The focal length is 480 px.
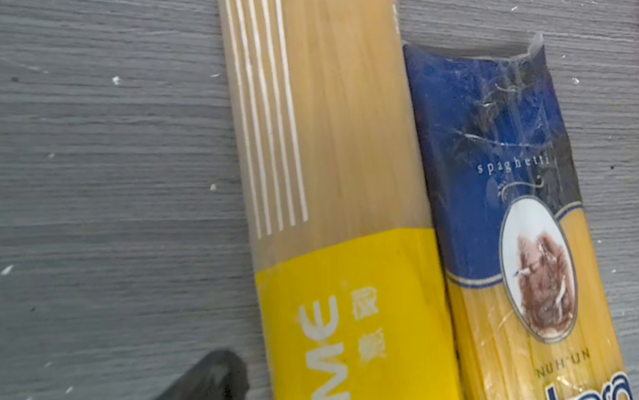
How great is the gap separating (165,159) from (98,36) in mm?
58

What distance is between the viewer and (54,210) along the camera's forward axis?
0.22 meters

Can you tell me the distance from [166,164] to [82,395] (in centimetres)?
7.9

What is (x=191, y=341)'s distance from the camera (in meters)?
0.22

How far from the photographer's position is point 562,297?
0.639 feet

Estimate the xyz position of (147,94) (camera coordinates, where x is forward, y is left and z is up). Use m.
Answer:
(0.230, 0.069, 0.044)

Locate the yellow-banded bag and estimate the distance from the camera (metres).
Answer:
(330, 216), 0.189 metres

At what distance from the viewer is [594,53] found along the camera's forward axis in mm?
245

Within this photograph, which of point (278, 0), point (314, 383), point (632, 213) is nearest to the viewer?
point (314, 383)

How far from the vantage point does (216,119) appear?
230 mm

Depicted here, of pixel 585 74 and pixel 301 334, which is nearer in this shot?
pixel 301 334

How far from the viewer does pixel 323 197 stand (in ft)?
0.63

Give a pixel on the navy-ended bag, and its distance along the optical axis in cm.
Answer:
(537,290), 19.5 cm

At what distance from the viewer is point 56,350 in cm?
21.5

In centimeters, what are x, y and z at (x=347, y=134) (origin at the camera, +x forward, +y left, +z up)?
(19.6, -1.2, 2.5)

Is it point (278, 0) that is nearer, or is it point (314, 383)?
point (314, 383)

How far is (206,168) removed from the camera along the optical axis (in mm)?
226

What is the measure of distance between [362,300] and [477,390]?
60 mm

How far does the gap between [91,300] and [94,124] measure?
0.06m
